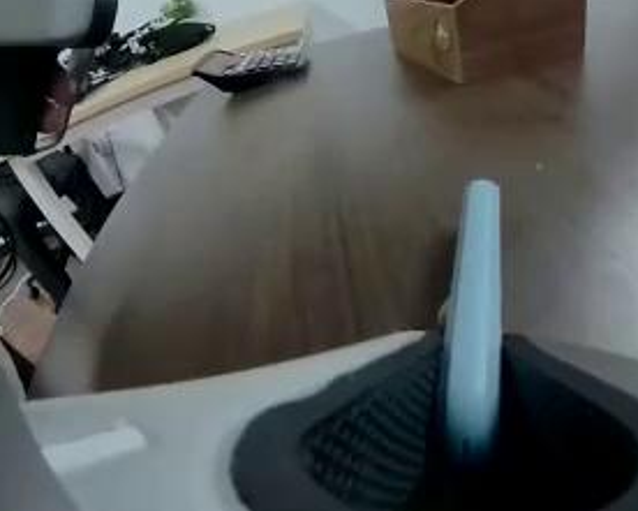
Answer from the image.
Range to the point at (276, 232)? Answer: 201 mm.
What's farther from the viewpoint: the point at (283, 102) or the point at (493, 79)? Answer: The point at (283, 102).
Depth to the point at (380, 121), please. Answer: 254 mm.
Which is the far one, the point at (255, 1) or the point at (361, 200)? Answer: The point at (255, 1).
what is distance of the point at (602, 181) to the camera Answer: 131 mm.
